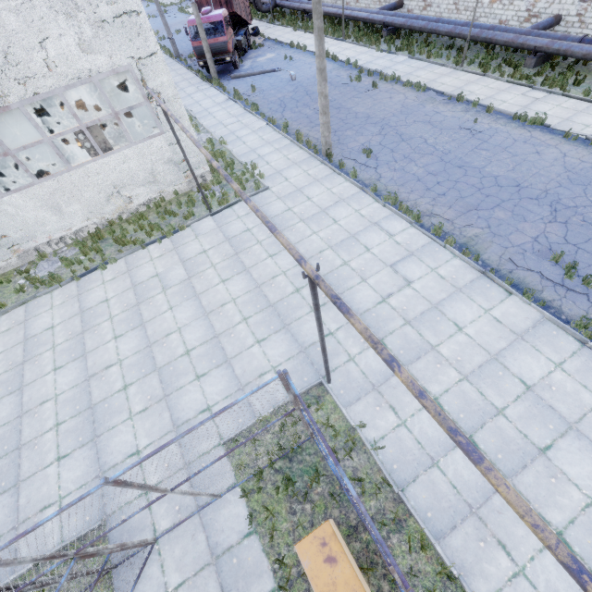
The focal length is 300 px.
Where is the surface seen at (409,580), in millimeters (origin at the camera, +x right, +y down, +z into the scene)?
(2104, 5281, 5496)

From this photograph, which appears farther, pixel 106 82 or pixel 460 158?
pixel 106 82

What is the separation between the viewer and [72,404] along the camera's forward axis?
28.6ft

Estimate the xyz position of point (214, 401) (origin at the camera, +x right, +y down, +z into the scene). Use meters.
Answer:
(-2.24, 2.90, 8.11)

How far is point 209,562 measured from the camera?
6.09m

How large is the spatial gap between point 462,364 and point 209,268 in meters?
8.86

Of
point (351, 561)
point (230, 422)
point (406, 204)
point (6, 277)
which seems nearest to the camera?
point (351, 561)

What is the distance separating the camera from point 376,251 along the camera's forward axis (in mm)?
10500

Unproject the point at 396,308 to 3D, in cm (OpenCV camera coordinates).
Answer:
(305, 38, 899)

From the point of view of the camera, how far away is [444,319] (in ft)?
28.0

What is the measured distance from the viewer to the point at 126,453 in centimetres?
764

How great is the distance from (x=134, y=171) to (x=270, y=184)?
601cm

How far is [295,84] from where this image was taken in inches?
834

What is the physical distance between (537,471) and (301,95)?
880 inches

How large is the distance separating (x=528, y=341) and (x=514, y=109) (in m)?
13.4

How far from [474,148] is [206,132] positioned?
49.4ft

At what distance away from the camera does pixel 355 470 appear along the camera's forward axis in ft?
21.9

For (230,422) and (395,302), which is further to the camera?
(395,302)

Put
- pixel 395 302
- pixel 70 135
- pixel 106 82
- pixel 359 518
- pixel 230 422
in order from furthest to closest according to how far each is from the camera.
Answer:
pixel 106 82
pixel 70 135
pixel 395 302
pixel 230 422
pixel 359 518

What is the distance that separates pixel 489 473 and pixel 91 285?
13.5m

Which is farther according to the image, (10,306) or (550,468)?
(10,306)

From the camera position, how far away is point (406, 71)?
64.2ft

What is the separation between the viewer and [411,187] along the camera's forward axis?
1233 cm
